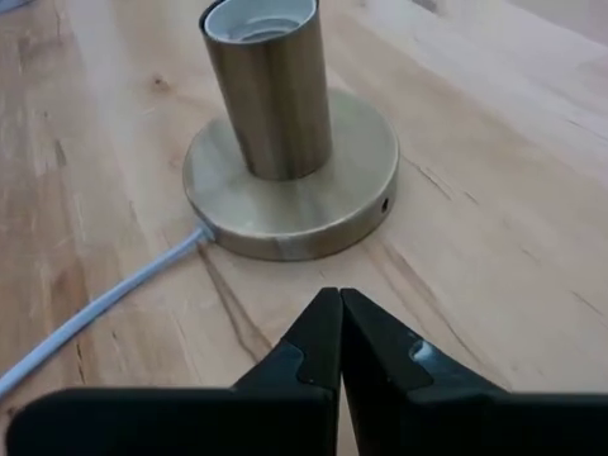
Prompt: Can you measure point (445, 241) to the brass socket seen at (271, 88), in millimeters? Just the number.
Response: 88

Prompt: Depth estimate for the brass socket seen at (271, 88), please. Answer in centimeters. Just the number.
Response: 13.5

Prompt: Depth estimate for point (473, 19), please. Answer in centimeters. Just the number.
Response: 25.7

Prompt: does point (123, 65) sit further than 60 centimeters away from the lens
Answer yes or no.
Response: no

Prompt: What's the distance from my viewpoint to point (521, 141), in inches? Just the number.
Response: 7.4

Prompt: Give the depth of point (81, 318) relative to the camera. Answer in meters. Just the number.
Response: 0.158

